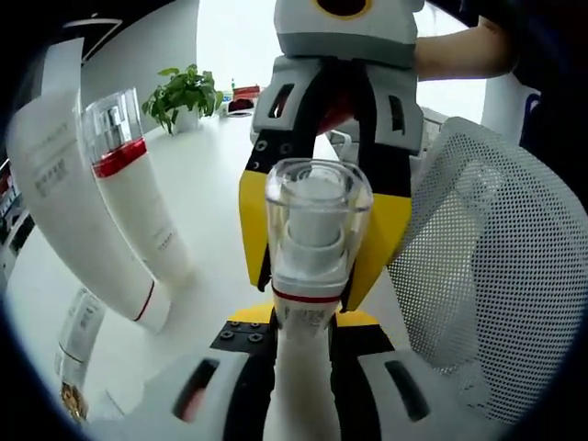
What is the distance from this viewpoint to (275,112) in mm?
87

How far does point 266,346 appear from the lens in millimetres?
70

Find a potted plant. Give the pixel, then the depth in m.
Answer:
[185,97], 0.590 m

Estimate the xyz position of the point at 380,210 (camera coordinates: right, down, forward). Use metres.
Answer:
(0.031, -0.004, 0.070)

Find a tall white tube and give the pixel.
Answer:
(68, 201)

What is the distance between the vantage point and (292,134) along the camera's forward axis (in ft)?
0.268

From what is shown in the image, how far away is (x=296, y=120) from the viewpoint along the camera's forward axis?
8.2 cm

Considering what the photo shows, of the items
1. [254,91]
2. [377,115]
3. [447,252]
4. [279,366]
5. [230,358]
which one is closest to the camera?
[230,358]

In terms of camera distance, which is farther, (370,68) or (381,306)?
(381,306)

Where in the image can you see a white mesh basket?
(501,248)

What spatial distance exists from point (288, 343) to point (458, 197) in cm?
19.7

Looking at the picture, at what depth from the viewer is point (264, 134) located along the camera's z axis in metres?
0.083

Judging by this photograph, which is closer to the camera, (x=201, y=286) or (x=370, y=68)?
(x=370, y=68)

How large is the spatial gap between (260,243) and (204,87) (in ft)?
2.885

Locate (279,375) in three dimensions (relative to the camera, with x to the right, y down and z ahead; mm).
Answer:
(-13, 106, 102)

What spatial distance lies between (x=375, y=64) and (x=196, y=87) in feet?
2.783

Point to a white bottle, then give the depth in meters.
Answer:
(310, 276), 0.056 meters

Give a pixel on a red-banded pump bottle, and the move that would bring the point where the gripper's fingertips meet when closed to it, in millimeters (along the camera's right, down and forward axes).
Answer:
(138, 198), offset (-102, -64, -30)

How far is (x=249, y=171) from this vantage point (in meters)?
0.079

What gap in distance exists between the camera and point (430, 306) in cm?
13.1

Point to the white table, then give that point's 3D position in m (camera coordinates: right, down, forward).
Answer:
(216, 183), at (-0.139, -0.062, 0.304)

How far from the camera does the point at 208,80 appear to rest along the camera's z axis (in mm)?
652

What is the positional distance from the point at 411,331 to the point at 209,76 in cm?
110.2
